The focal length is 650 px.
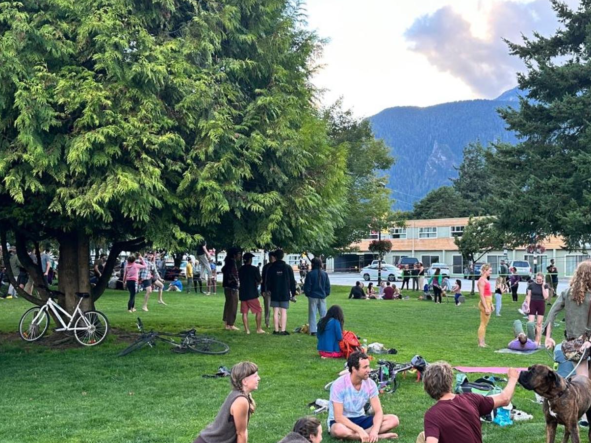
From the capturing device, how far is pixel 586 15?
24.7 metres

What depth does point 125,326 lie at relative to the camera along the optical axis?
58.2ft

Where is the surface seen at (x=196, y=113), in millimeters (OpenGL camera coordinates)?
(-1698, 1867, -11832)

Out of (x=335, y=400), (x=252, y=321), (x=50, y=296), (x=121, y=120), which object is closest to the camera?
(x=335, y=400)

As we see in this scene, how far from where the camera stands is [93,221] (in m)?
12.3

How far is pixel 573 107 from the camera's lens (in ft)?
78.6

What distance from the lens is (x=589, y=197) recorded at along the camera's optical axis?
2189 centimetres

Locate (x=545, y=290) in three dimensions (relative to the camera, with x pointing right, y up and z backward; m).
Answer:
(6.84, -1.89, -17.23)

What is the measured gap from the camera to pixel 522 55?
1059 inches

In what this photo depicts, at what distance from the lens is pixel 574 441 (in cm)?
532

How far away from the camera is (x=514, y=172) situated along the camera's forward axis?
2590cm

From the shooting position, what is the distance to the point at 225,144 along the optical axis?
1180cm

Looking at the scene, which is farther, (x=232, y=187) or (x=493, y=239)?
(x=493, y=239)

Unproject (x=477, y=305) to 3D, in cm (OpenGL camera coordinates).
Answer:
(750, -347, -2618)

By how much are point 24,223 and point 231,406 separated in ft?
29.0

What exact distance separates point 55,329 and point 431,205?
6704 cm

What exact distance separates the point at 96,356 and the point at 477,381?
7.65m

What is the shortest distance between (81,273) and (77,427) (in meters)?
7.55

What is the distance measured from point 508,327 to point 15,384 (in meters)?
12.6

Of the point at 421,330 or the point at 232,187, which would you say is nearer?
the point at 232,187

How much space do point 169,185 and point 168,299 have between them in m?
16.9

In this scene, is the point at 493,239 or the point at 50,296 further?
the point at 493,239

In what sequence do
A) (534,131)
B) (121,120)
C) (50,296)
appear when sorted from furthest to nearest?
(534,131) → (50,296) → (121,120)
